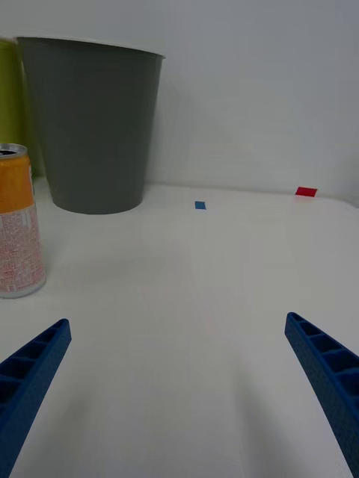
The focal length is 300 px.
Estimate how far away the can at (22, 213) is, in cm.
27.0
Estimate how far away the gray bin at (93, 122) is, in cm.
40.8
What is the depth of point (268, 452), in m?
0.17
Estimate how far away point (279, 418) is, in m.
0.20
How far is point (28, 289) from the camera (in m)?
0.27
